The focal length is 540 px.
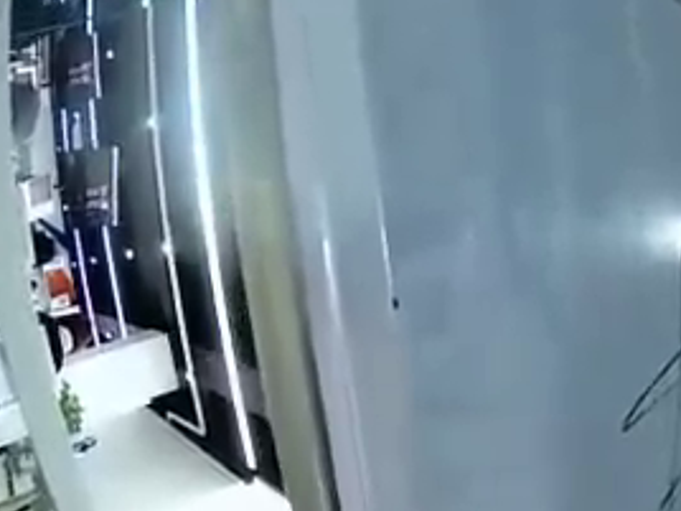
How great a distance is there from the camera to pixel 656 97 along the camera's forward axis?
0.458 ft

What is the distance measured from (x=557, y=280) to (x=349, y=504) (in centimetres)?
6.4

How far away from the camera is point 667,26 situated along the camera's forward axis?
149 millimetres

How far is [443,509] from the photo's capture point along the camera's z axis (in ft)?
0.273

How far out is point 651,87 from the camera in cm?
13.7

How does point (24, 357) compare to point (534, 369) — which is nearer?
point (534, 369)

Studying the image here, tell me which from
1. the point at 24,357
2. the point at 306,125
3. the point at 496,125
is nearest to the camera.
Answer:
the point at 306,125

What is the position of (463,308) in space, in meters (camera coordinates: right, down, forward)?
(0.020, 0.009, 0.088)

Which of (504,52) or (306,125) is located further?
(504,52)

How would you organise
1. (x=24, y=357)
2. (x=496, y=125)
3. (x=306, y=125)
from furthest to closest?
(x=24, y=357) → (x=496, y=125) → (x=306, y=125)

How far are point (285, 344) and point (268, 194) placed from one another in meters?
0.019

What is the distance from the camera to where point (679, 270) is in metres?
0.148

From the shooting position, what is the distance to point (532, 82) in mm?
101

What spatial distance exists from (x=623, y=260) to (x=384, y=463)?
3.45 inches

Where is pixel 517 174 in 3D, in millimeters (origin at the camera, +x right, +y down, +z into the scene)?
(32, -16, 97)

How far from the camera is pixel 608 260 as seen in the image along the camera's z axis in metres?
0.118

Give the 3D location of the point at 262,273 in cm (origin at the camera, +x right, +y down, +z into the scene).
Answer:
(-1.0, 0.2, 7.0)

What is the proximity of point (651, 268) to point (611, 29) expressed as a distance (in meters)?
0.069

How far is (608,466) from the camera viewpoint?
123 mm

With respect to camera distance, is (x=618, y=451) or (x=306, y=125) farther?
(x=618, y=451)

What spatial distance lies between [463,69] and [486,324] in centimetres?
4.6

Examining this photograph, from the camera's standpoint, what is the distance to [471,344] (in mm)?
89
